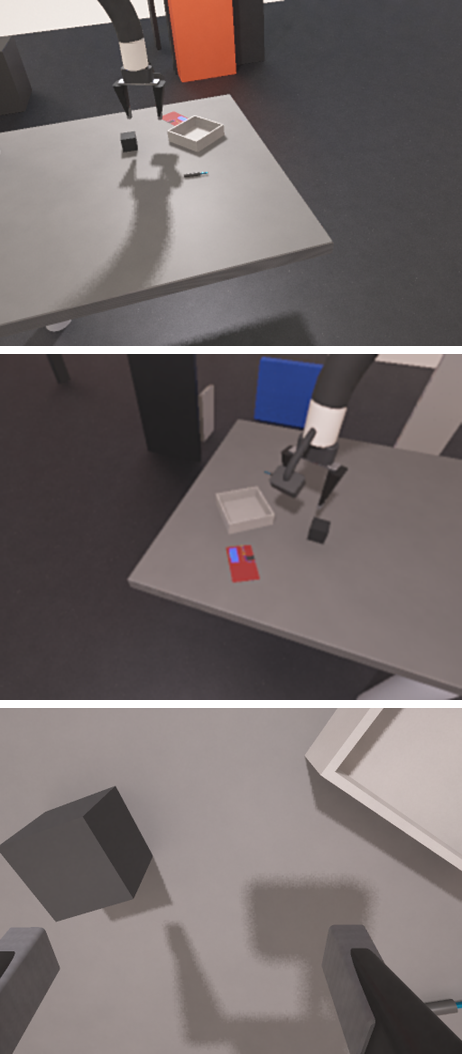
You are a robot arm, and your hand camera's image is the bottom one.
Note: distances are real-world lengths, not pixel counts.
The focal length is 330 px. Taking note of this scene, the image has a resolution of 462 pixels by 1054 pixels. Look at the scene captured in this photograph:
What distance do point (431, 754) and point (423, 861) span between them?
0.053 m

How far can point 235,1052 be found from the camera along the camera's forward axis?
25.5 centimetres

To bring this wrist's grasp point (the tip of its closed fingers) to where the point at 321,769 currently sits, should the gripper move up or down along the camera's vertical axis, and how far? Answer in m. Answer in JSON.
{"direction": "up", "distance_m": 0.055}

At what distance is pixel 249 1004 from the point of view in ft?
0.734

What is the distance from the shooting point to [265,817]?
0.153 meters

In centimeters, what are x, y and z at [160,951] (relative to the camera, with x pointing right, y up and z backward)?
(-4.2, -4.2, -19.9)

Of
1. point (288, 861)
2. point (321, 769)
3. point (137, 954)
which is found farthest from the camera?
point (137, 954)

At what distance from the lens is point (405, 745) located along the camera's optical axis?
133 millimetres

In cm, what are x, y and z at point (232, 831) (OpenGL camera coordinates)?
(0.1, 2.4, -15.7)

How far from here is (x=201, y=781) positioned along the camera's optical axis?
14.5 centimetres

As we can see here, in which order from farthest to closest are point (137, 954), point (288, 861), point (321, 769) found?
point (137, 954)
point (288, 861)
point (321, 769)

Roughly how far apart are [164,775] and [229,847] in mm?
44

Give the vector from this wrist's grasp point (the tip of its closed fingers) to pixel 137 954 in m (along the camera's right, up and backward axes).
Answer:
(-0.046, -0.027, -0.115)

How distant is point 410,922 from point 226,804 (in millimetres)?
122

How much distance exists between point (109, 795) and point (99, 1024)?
176 millimetres

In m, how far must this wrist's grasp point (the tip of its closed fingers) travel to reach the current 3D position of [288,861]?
0.093

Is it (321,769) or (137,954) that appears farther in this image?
(137,954)

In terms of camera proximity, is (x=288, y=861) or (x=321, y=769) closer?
(x=321, y=769)

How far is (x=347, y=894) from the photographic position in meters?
0.175

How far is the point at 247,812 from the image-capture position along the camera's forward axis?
0.152m

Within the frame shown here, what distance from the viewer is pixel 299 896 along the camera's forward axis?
0.579 feet

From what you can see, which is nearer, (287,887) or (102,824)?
(102,824)

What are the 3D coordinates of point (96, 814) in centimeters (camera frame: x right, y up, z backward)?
(-5.0, 2.5, -12.4)

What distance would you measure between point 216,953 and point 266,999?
0.172 ft

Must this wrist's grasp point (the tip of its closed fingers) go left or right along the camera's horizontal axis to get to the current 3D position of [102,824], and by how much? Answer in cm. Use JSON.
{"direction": "left", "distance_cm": 3.8}

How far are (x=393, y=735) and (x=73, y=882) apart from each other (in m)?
0.139

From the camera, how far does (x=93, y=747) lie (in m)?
0.138
